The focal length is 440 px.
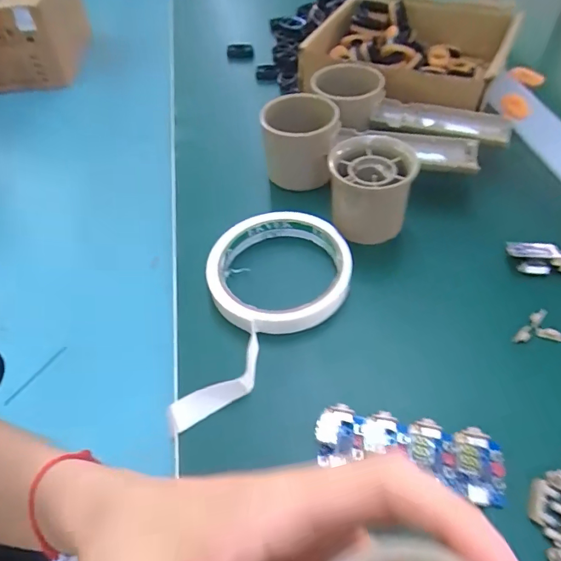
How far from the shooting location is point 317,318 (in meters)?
0.26

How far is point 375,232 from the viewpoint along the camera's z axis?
0.32m

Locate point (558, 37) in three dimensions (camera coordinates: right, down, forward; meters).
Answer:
(0.773, -0.676, 1.221)

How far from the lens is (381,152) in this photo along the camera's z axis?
0.30 metres

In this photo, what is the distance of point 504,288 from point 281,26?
0.41 meters

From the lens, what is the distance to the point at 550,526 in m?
0.19

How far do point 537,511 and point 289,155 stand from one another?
256mm

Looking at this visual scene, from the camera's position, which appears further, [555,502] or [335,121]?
[335,121]

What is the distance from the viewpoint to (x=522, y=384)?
0.31 metres

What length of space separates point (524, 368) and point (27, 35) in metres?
1.77

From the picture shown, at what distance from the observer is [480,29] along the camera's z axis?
1.401ft

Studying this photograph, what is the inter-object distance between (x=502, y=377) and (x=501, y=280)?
0.07 meters

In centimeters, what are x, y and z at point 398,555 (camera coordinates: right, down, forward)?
(3.0, 7.1, 11.4)

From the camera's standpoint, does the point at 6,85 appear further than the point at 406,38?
Yes

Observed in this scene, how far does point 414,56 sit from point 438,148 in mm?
146

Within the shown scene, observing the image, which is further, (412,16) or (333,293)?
(412,16)

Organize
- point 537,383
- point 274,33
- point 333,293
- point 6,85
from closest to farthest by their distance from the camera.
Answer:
point 333,293 → point 537,383 → point 274,33 → point 6,85

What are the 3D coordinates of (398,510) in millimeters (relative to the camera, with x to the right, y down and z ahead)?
(33, 65, 123)

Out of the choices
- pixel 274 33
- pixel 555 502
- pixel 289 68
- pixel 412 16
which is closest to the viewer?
pixel 555 502

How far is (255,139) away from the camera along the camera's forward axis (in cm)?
65.4

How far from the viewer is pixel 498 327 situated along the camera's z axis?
302 mm

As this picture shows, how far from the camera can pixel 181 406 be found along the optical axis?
0.769 feet

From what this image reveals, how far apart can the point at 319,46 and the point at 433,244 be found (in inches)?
8.69
